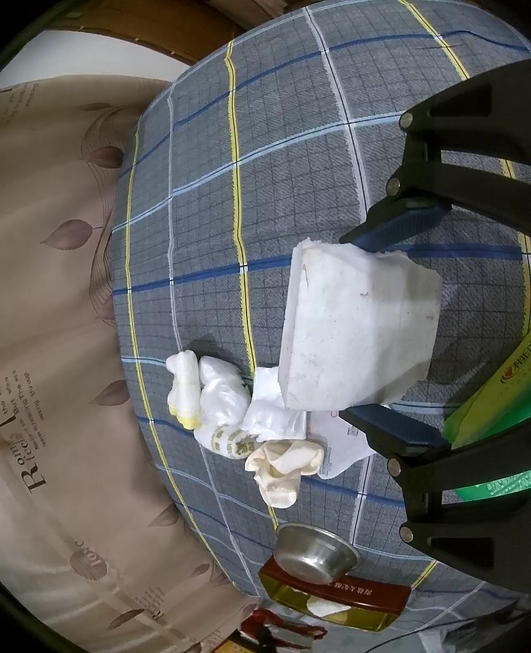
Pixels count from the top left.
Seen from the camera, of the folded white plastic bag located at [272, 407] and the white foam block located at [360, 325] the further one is the folded white plastic bag.
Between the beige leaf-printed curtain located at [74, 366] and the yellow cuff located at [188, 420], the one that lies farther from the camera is the beige leaf-printed curtain.
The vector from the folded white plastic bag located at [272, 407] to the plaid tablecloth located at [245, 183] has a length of 0.19 m.
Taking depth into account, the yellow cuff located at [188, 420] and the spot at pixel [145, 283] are 0.20 m apart.
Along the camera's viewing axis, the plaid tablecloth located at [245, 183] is 0.20 m out.
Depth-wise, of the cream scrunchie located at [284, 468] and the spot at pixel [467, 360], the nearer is the spot at pixel [467, 360].
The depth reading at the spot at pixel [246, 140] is 0.19 m.
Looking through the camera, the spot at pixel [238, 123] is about 0.19 m away.
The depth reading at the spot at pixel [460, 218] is 0.11 m.
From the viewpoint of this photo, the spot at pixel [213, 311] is 0.24 m away.
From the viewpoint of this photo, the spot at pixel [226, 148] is 0.20 m away.
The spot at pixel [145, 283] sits 0.30 m from the camera.
